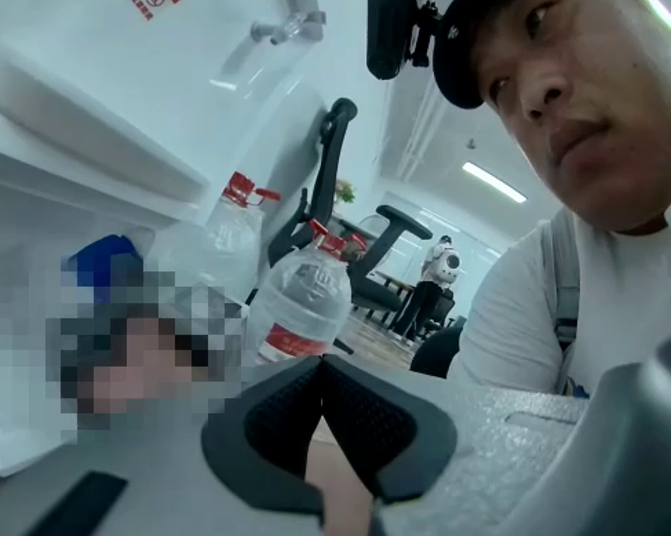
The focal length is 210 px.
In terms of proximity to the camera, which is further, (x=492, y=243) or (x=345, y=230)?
(x=492, y=243)

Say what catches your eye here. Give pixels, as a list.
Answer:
- cloth (104, 261)

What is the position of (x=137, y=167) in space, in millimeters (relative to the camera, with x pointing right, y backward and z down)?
(-157, -113, -76)

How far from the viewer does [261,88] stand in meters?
0.21

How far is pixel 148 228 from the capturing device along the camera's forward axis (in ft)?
0.67

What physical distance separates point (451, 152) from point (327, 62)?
2.98m

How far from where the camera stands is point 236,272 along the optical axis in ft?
1.27

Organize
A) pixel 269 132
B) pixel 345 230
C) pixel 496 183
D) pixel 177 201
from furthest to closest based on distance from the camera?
pixel 496 183
pixel 345 230
pixel 269 132
pixel 177 201

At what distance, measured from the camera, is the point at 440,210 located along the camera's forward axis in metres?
3.93

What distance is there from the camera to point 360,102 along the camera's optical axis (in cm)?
123.0

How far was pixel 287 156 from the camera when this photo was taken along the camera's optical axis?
0.81 metres

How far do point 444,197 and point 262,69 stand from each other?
15.014 feet

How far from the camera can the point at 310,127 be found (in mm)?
855

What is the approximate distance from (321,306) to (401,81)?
2.77 metres

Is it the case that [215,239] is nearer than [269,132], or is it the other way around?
[215,239]

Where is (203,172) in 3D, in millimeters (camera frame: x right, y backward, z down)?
(-163, -212, -115)

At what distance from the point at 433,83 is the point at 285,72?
255.4 centimetres

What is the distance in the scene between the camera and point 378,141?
2353 millimetres
